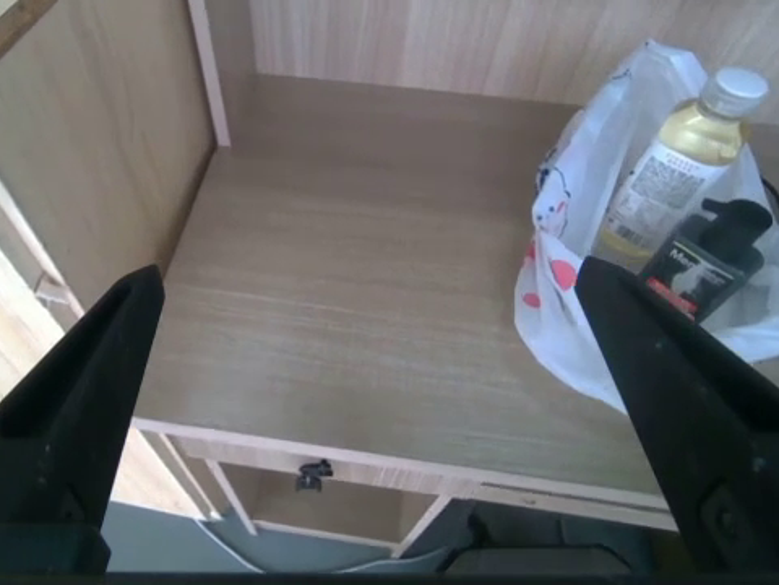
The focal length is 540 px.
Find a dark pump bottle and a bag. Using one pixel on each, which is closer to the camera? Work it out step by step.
Dark pump bottle: at (705, 260), depth ≈ 41.6 cm
Bag: at (659, 78), depth ≈ 50.4 cm
Depths: 41.6 < 50.4
Closer: dark pump bottle
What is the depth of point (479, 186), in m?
0.589
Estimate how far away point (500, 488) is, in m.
0.508
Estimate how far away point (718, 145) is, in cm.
42.5
